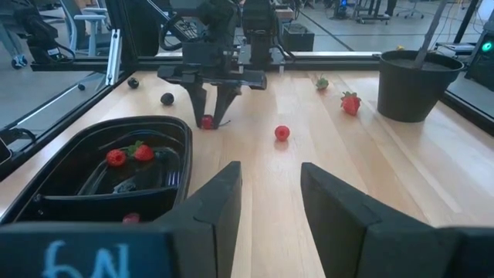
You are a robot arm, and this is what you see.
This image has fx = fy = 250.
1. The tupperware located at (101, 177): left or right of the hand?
The answer is left.
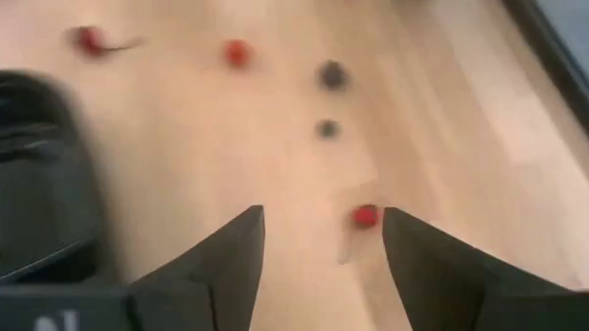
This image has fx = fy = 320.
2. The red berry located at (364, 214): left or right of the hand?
The answer is right.
